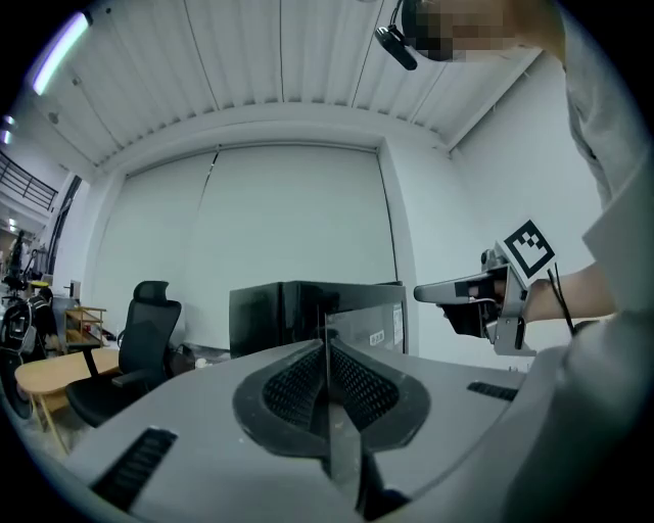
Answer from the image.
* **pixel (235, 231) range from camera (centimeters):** 113.8
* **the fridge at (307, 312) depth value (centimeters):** 16.8
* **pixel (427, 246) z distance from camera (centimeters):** 110.3
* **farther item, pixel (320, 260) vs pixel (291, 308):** pixel (320, 260)
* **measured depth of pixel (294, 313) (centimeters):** 16.8
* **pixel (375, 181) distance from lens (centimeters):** 141.2
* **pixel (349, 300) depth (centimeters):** 18.2
